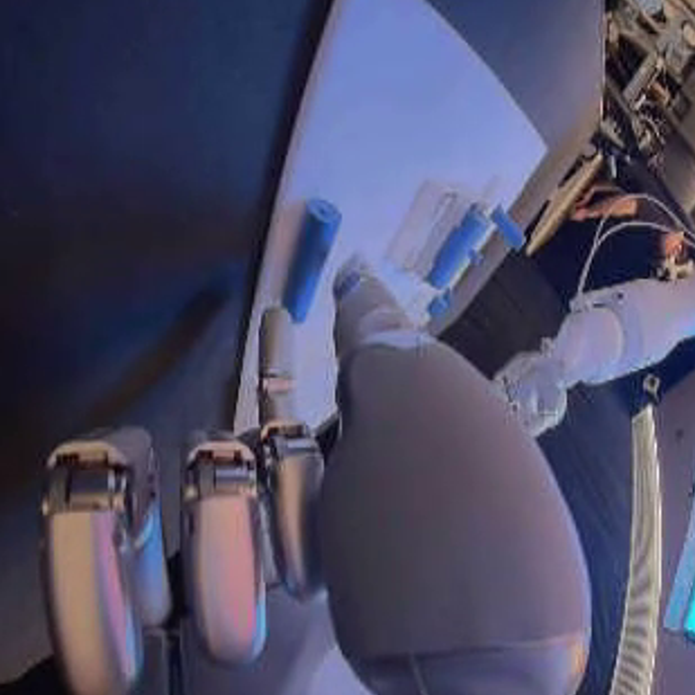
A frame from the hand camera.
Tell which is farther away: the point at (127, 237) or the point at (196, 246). the point at (196, 246)
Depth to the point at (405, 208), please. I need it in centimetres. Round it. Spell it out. eighteen centimetres
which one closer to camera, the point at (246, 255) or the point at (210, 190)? the point at (210, 190)
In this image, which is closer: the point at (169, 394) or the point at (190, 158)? the point at (190, 158)
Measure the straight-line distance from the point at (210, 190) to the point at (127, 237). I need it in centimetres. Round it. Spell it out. three centimetres
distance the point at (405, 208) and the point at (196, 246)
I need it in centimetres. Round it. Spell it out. thirteen centimetres
